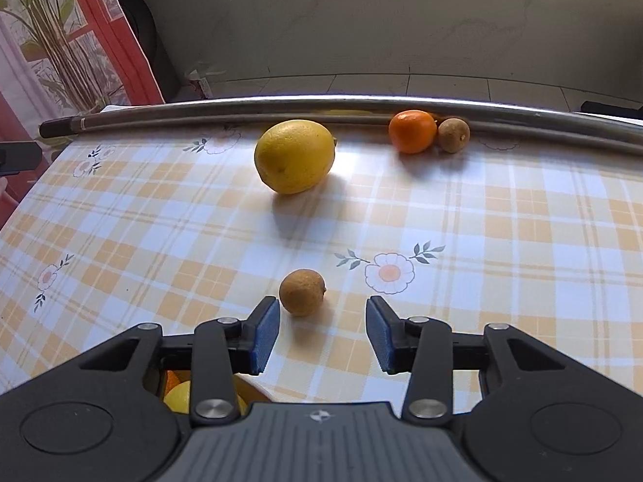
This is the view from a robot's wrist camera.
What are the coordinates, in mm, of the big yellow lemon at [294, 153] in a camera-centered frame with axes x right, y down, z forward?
(-18, -43, 253)
